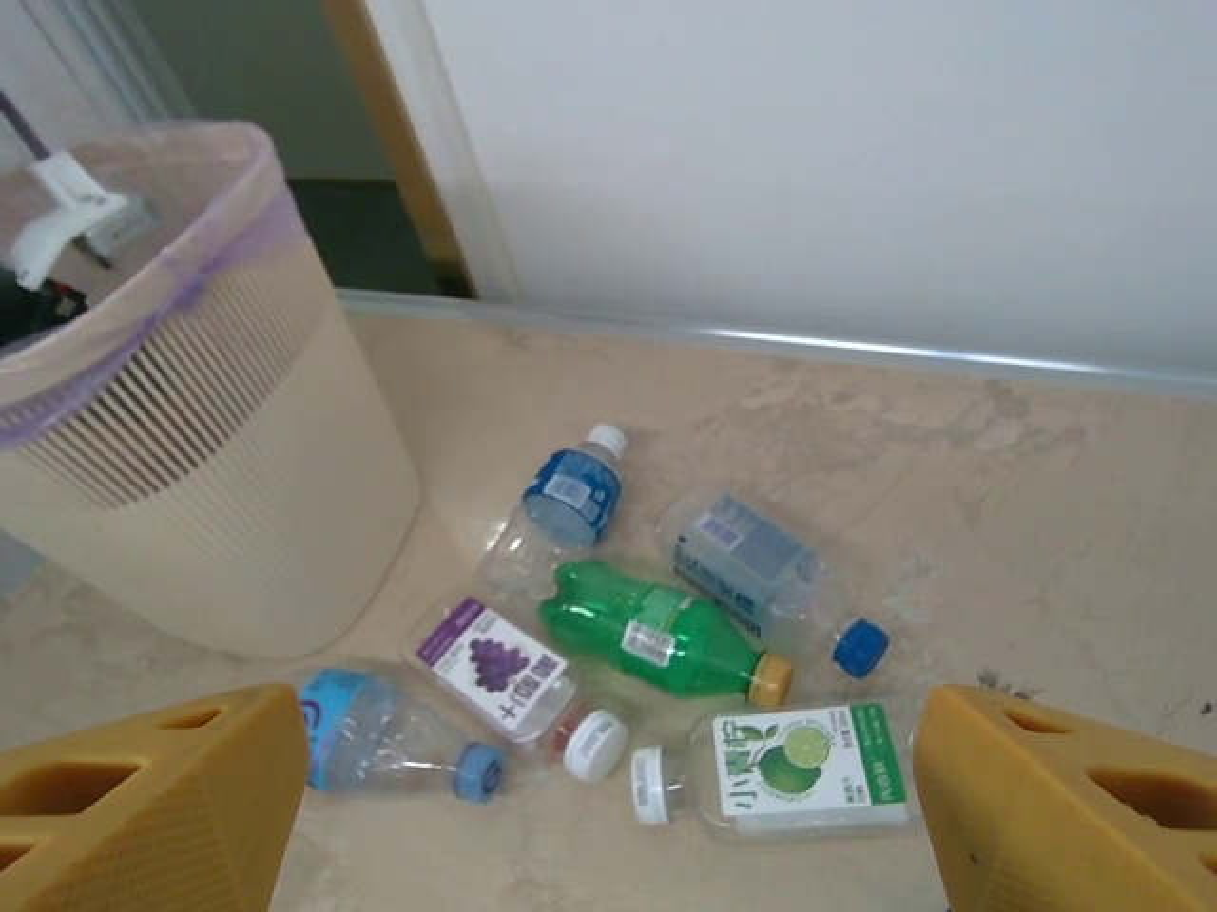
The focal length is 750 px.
Question: Drawing a vertical line through the green bottle at column 670, row 637, how many of the blue cap at column 864, row 645 and the green bottle at column 670, row 637 lie strictly to its left in the picture: none or one?
Answer: none

Question: Would pulling the blue cap at column 864, row 645 to the left bring it closer to the centre of the photo?
Answer: yes

